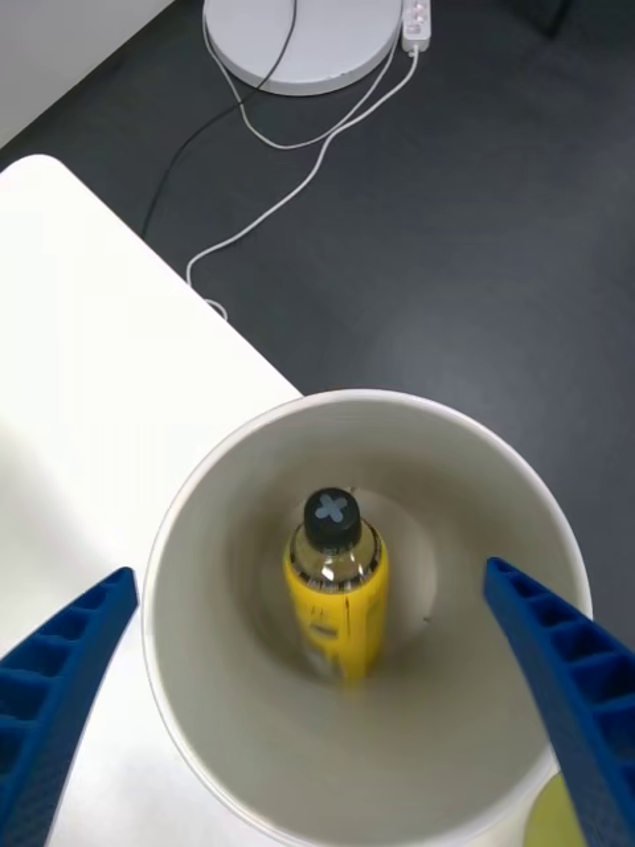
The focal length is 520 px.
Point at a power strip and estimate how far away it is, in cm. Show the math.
Position in the image: (418, 16)
Edge pixels: (401, 28), (430, 28)
Size in pixels = 430 - 401 = 29 px
True size ≈ 8.1 cm
Distance = focal length * true size / size in pixels = 520 * 8.1 / 29 = 145.2 cm
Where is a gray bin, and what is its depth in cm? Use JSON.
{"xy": [238, 743], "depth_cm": 26.2}
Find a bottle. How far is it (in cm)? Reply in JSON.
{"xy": [336, 590], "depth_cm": 30.2}
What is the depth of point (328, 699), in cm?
37.1
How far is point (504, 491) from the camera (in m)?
0.277
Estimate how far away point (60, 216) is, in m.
0.556
